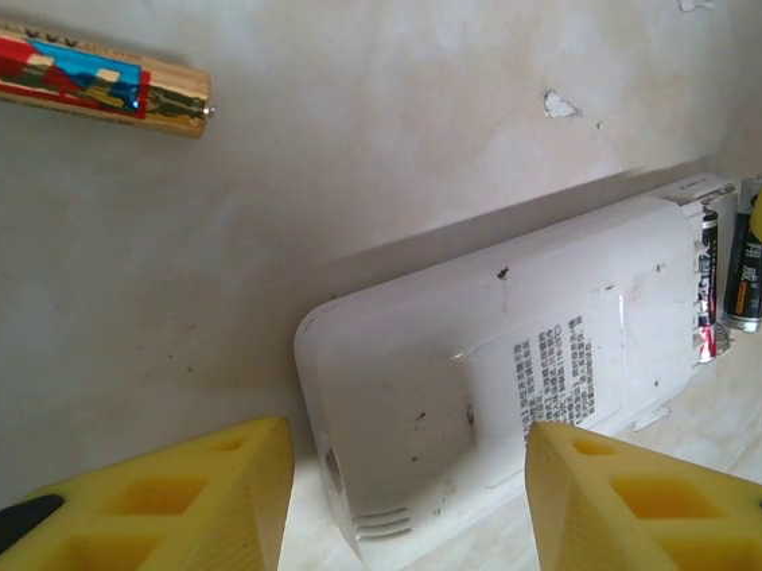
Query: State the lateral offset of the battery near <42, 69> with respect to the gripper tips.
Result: left 5 centimeters
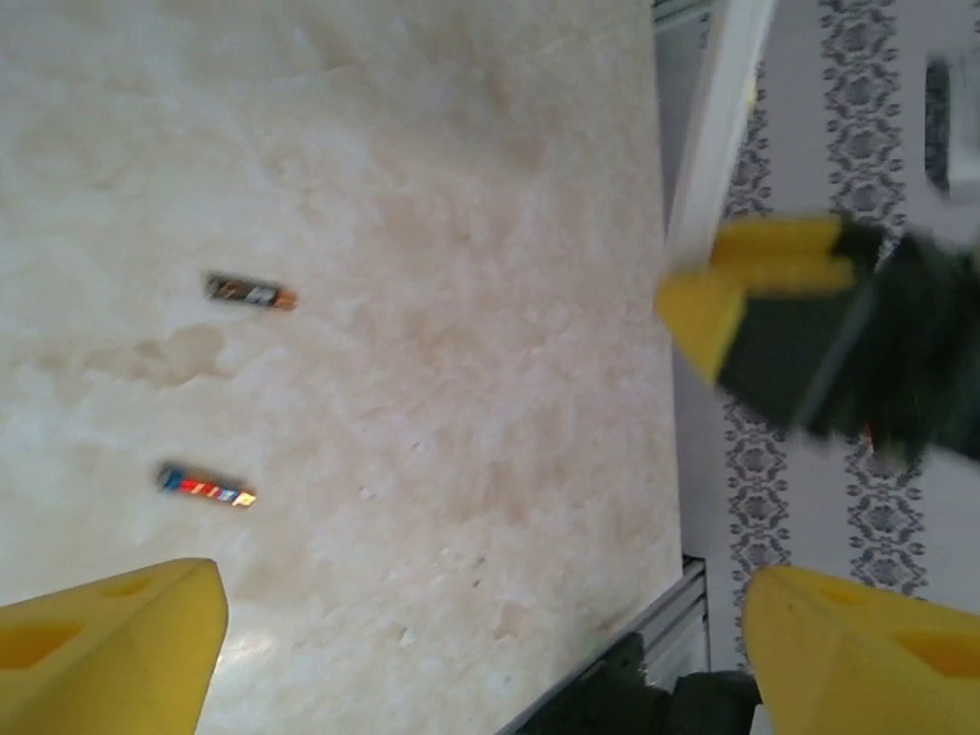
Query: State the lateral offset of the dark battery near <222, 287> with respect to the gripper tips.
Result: left 12 centimeters
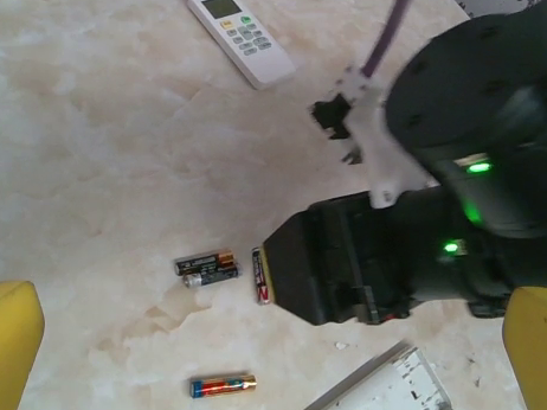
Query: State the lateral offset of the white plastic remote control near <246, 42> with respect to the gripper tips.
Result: left 3 centimeters
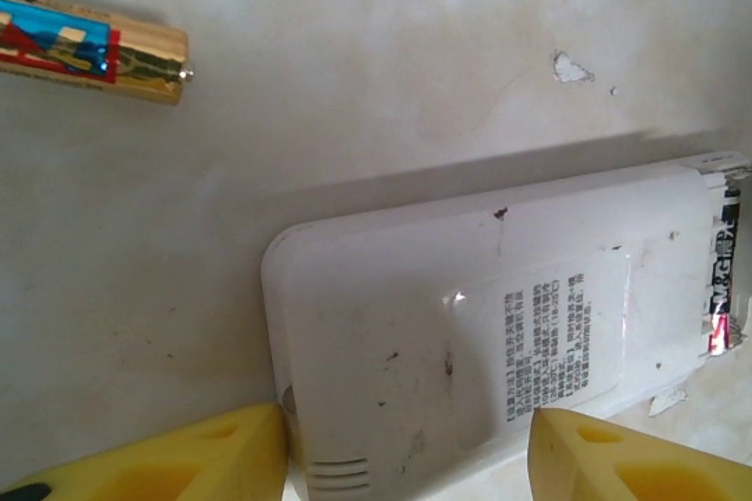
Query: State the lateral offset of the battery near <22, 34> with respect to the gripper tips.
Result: left 4 centimeters
